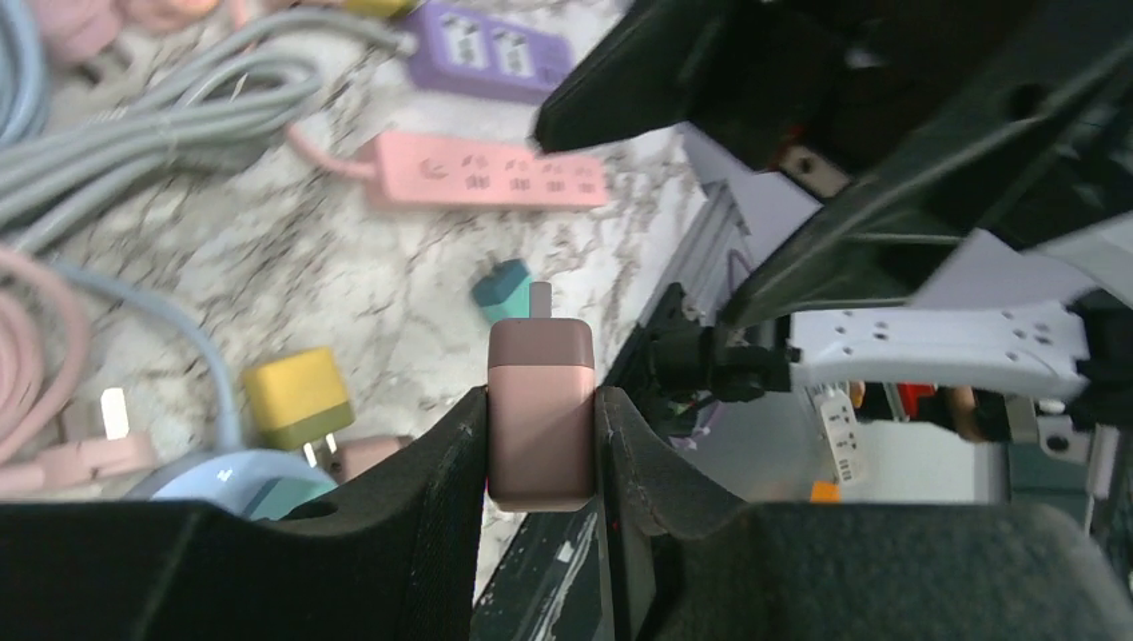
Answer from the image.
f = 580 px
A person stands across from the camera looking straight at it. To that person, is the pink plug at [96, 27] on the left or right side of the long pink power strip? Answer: right
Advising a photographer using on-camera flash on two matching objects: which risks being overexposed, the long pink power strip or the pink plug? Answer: the pink plug
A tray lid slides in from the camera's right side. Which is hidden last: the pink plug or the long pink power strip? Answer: the pink plug
